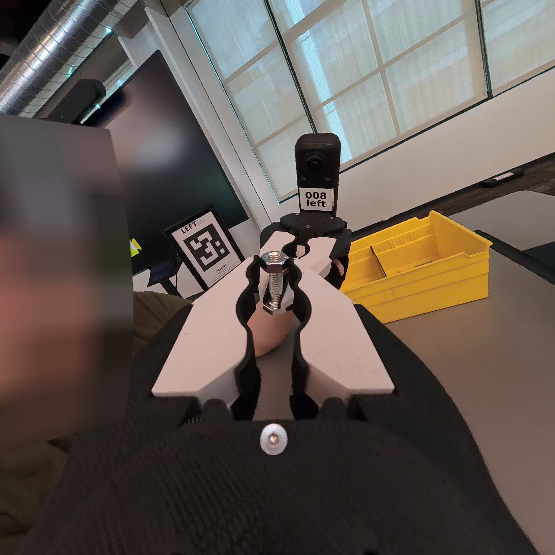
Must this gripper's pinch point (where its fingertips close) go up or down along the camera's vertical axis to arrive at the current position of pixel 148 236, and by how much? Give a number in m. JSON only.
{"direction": "up", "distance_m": 0.285}

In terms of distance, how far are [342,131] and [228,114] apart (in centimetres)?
126.2

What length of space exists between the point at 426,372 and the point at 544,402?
31.1cm

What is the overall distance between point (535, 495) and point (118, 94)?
198.4 centimetres

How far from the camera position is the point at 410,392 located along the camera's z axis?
0.062m

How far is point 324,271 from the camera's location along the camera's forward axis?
0.193m

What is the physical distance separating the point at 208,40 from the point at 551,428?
3.451 metres

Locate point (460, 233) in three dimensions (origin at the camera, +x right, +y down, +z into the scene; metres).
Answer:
(0.319, -0.078, 0.407)

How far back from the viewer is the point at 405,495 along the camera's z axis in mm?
42

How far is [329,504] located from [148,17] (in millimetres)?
3149

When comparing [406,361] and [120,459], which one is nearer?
[120,459]

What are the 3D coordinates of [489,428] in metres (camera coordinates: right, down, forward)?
(0.224, 0.160, 0.247)

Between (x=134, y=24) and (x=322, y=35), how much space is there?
1725 millimetres

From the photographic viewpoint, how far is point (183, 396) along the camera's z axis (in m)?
0.062

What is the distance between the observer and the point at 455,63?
6.973ft

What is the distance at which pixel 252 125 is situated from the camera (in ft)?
8.654

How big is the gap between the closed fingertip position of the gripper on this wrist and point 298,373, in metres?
0.090

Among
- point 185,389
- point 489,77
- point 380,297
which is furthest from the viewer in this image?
point 489,77

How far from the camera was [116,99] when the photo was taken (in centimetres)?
132.0

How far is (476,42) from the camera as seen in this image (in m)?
2.040

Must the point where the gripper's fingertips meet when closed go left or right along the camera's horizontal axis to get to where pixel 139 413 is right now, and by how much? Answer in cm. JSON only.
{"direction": "left", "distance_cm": 3.3}

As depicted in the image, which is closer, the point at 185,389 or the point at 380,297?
the point at 185,389

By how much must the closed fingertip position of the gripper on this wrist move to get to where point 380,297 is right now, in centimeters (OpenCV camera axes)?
(18.1, 5.0, 25.5)

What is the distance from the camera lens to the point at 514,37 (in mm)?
1987

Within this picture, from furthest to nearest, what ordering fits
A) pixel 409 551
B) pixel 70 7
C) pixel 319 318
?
pixel 70 7
pixel 319 318
pixel 409 551

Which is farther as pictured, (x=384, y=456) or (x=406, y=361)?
(x=406, y=361)

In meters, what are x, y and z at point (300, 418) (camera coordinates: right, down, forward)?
(0.034, 0.210, 0.348)
